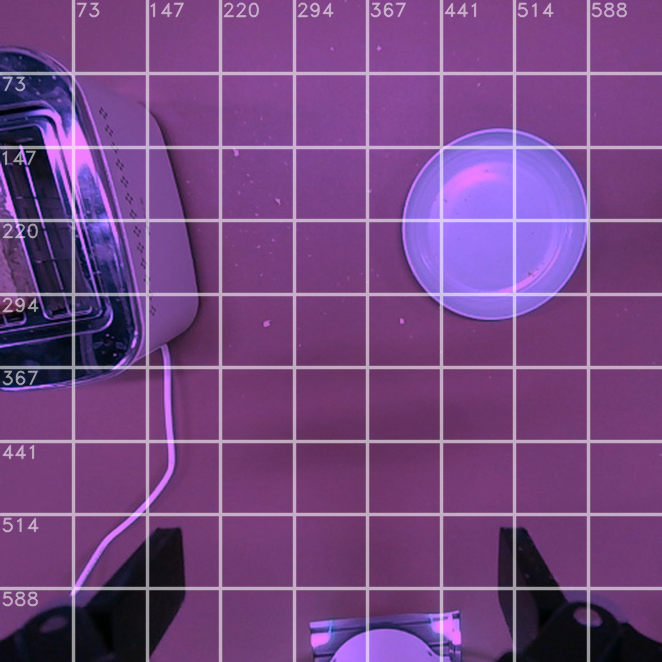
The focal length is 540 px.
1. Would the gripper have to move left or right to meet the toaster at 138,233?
left
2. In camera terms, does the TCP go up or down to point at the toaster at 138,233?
up
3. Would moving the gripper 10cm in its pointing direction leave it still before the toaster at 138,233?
yes
